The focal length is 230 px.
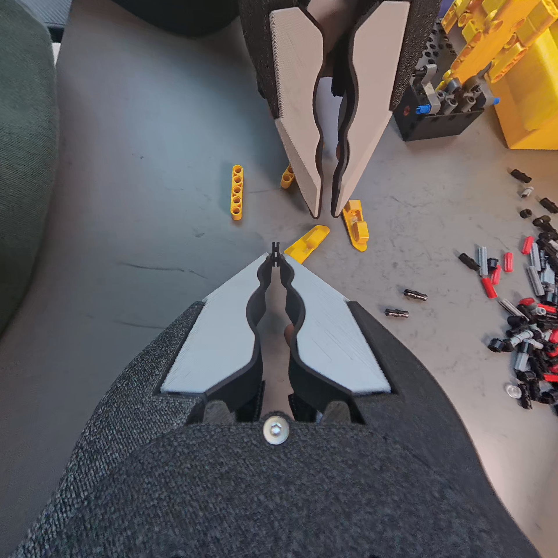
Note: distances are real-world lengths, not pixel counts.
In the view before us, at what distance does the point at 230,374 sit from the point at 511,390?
0.685 feet

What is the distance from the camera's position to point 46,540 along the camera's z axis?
4.0 cm

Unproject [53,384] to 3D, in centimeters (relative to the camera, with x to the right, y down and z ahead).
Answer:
(-12.7, 5.9, 13.2)

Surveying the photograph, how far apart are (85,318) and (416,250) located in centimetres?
23.1

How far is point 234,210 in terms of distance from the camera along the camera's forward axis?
16.5 cm

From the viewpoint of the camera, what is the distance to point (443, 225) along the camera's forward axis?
0.621 feet

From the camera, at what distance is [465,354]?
16.8 cm

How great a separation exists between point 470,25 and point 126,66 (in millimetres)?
274

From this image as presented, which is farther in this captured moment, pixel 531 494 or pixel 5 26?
pixel 531 494

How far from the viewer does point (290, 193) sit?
178mm

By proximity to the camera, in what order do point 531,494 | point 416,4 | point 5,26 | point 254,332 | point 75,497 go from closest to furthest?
point 75,497 → point 254,332 → point 416,4 → point 5,26 → point 531,494

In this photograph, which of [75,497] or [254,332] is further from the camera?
[254,332]

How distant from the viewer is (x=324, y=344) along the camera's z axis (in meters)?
0.076

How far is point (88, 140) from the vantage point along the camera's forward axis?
0.546 feet

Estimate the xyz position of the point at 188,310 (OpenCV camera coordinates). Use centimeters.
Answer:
(-3.5, 1.2, 9.1)

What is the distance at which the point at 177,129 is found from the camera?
0.583 feet

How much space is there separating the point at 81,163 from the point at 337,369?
0.209m
